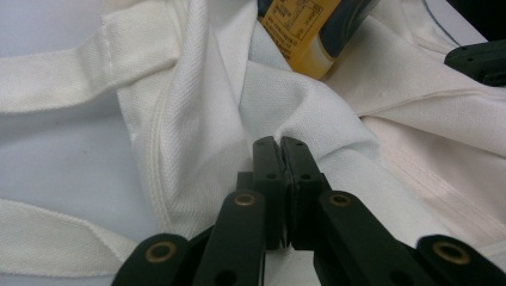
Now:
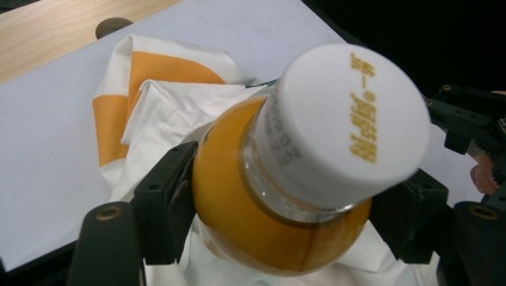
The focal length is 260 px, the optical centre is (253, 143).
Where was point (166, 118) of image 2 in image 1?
out of view
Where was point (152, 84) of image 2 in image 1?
out of view
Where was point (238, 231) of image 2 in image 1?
moved
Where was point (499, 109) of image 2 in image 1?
moved
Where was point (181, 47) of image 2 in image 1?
out of view
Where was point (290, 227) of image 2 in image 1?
moved
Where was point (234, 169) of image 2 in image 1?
moved
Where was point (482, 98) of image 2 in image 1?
moved
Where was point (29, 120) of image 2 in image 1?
out of view
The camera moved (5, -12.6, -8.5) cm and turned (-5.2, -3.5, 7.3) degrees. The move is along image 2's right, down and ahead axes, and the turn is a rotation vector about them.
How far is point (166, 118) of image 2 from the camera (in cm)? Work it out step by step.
Match in image 1: out of view, so can't triangulate
Depth: about 17.8 cm
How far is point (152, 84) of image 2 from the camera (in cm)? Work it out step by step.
Match in image 1: out of view, so can't triangulate
Depth: about 18.8 cm
